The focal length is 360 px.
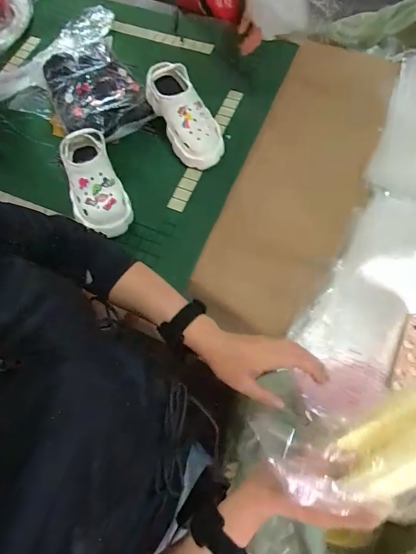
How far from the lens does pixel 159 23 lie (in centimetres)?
104.3

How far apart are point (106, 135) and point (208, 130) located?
0.824 ft

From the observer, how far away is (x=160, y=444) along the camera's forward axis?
0.412 metres

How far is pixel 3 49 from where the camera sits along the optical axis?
991 millimetres

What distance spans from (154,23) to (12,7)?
399 millimetres

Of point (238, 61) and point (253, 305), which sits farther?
point (238, 61)

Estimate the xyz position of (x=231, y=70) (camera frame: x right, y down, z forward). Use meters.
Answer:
(0.067, -0.592, 1.030)

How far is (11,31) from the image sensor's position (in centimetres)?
101.1

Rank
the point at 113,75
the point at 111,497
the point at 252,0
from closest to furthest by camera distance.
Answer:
the point at 111,497
the point at 252,0
the point at 113,75

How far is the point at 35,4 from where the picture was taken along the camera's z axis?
1051 mm

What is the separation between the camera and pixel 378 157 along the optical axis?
0.894 m

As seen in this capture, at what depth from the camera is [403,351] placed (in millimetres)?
656

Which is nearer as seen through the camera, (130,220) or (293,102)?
(130,220)

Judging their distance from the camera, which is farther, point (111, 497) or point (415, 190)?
point (415, 190)

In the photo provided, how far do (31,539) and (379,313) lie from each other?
2.063ft

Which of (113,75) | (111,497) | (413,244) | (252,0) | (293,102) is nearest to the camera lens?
(111,497)

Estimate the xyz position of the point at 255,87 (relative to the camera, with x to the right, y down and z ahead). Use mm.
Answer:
(136, -548, 1040)

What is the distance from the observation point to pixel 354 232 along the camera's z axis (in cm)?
80.2

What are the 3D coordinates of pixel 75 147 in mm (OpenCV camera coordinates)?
(-296, -289, 804)

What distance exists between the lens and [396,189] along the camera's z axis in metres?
0.867

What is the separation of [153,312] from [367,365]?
0.413 metres

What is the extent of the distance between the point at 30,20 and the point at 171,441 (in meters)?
1.218
